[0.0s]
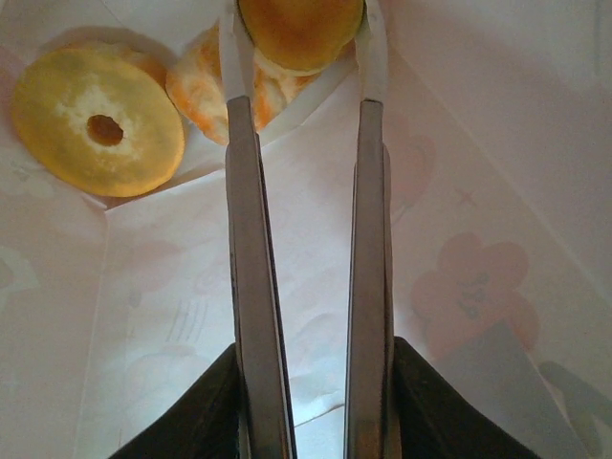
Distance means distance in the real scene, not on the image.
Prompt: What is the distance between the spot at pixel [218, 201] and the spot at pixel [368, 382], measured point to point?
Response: 20.2 cm.

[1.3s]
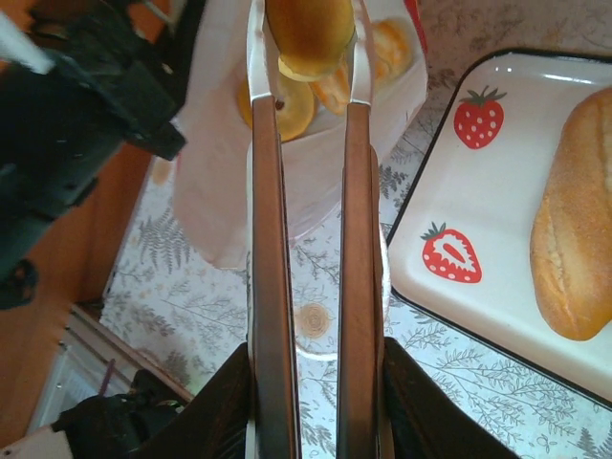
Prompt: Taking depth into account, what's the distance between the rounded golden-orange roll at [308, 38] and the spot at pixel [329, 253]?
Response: 31.3 cm.

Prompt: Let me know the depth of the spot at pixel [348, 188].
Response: 9.5 cm.

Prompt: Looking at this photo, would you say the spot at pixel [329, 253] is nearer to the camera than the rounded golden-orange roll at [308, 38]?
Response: No.

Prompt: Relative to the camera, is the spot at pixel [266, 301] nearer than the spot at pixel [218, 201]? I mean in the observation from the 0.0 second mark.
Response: Yes.

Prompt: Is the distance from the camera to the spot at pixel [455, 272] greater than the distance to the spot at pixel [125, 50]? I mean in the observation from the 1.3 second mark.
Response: Yes.

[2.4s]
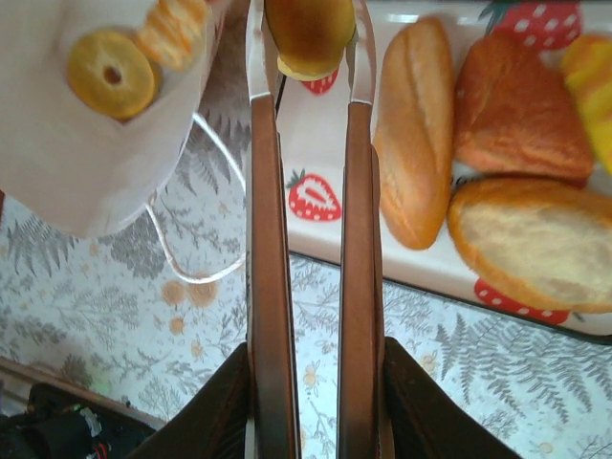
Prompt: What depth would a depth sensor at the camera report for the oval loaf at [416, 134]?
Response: 29.5 cm.

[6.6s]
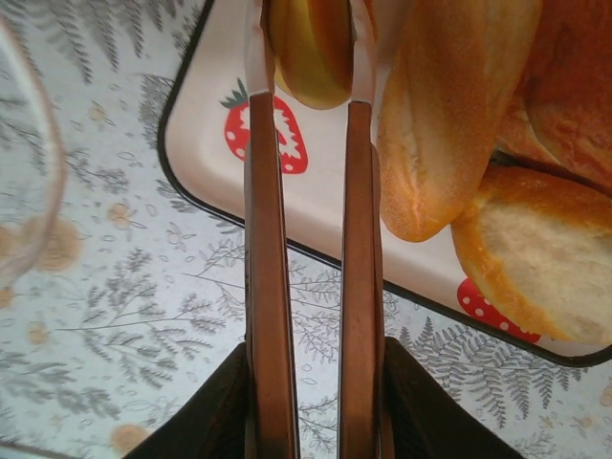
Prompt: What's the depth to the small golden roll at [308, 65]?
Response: 13.0 cm.

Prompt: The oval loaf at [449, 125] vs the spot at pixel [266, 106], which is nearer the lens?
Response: The spot at pixel [266, 106].

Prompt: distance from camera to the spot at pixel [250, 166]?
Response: 9.3 cm.

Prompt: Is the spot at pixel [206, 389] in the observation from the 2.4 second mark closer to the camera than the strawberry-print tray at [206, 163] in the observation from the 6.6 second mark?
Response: Yes.

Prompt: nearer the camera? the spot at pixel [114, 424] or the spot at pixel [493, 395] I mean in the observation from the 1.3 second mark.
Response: The spot at pixel [493, 395].

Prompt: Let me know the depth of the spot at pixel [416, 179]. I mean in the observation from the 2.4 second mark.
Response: 29.3 cm.

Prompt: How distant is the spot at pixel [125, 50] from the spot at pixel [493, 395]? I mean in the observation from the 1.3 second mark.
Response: 36.5 cm.

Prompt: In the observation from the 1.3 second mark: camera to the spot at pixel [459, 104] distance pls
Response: 37.8 cm.

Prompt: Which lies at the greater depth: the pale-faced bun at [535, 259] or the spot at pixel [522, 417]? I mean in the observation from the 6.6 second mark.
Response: The spot at pixel [522, 417].

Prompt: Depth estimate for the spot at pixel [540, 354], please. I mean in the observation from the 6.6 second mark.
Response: 26.1 cm.

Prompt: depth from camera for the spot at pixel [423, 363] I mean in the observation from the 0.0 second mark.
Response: 7.5 cm.

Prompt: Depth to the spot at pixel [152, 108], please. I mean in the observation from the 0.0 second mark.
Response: 21.5 cm.

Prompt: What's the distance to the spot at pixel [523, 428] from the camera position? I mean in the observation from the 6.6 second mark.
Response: 29.0 cm.

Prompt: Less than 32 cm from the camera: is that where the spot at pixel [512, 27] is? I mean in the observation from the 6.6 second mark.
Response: Yes.

